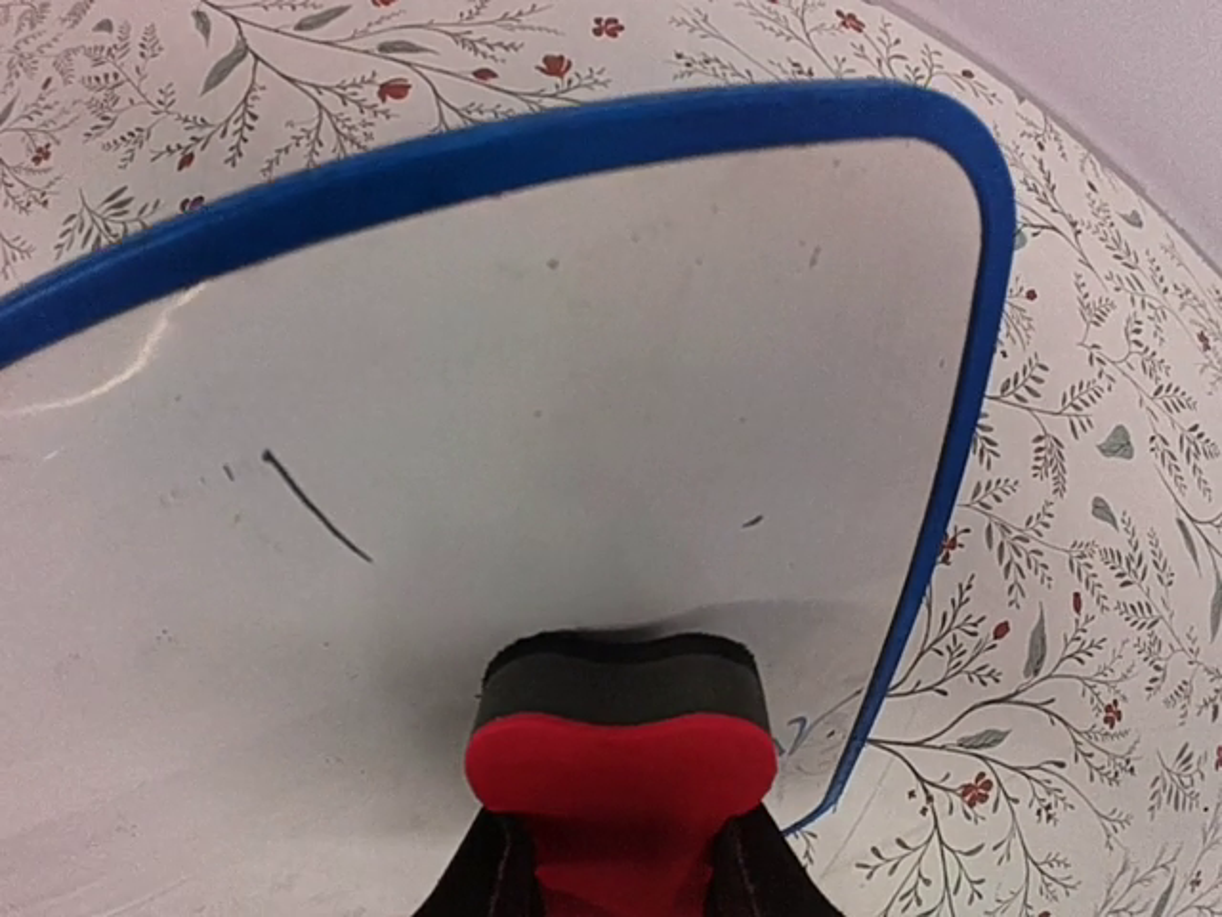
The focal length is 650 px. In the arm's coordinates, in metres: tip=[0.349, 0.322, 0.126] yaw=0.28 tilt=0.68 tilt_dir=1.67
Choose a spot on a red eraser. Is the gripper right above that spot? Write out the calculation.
Red eraser: at (621, 759)
Going straight down, the gripper lands at: (623, 788)
Offset right in the picture ≈ -0.004 m
Offset up in the picture ≈ 0.012 m
Picture right, in the arm's axes = (cos(yaw), sin(yaw)) = (cos(0.28), sin(0.28)) = (0.961, 0.276)
Picture up, in the arm's axes = (-sin(yaw), cos(yaw)) = (-0.276, 0.961)
Move = offset right × picture right + offset up × picture up = -0.004 × (0.961, 0.276) + 0.012 × (-0.276, 0.961) = (-0.007, 0.010) m
Goal = tip + move = (0.349, 0.322) + (-0.007, 0.010) = (0.342, 0.332) m
Length of the move = √((-0.007)² + 0.010²) = 0.012 m
Lined up (within 0.02 m)? 0.012 < 0.02, so yes
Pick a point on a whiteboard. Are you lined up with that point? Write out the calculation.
Whiteboard: at (573, 363)
Going straight down, the gripper lands at: (623, 788)
Offset right in the picture ≈ -0.010 m
Offset up in the picture ≈ 0.052 m
Picture right, in the arm's axes = (cos(yaw), sin(yaw)) = (cos(0.28), sin(0.28)) = (0.961, 0.276)
Picture up, in the arm's axes = (-sin(yaw), cos(yaw)) = (-0.276, 0.961)
Move = offset right × picture right + offset up × picture up = -0.010 × (0.961, 0.276) + 0.052 × (-0.276, 0.961) = (-0.024, 0.047) m
Goal = tip + move = (0.349, 0.322) + (-0.024, 0.047) = (0.325, 0.369) m
Length of the move = √((-0.024)² + 0.047²) = 0.053 m
Lined up (within 0.02 m)? 0.053 ≥ 0.02, so no
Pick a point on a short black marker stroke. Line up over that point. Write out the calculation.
Short black marker stroke: at (314, 511)
Going straight down, the gripper lands at: (623, 788)
Offset right in the picture ≈ -0.037 m
Offset up in the picture ≈ 0.039 m
Picture right, in the arm's axes = (cos(yaw), sin(yaw)) = (cos(0.28), sin(0.28)) = (0.961, 0.276)
Picture up, in the arm's axes = (-sin(yaw), cos(yaw)) = (-0.276, 0.961)
Move = offset right × picture right + offset up × picture up = -0.037 × (0.961, 0.276) + 0.039 × (-0.276, 0.961) = (-0.046, 0.027) m
Goal = tip + move = (0.349, 0.322) + (-0.046, 0.027) = (0.303, 0.349) m
Length of the move = √((-0.046)² + 0.027²) = 0.053 m
Lined up before moving (within 0.02 m)? 0.053 ≥ 0.02, so no
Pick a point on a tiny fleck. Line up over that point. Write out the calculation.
Tiny fleck: at (751, 522)
Going straight down, the gripper lands at: (623, 788)
Offset right in the picture ≈ 0.014 m
Offset up in the picture ≈ 0.040 m
Picture right, in the arm's axes = (cos(yaw), sin(yaw)) = (cos(0.28), sin(0.28)) = (0.961, 0.276)
Picture up, in the arm's axes = (-sin(yaw), cos(yaw)) = (-0.276, 0.961)
Move = offset right × picture right + offset up × picture up = 0.014 × (0.961, 0.276) + 0.040 × (-0.276, 0.961) = (0.002, 0.042) m
Goal = tip + move = (0.349, 0.322) + (0.002, 0.042) = (0.351, 0.364) m
Length of the move = √(0.002² + 0.042²) = 0.042 m
Lined up before moving (within 0.02 m)? 0.042 ≥ 0.02, so no
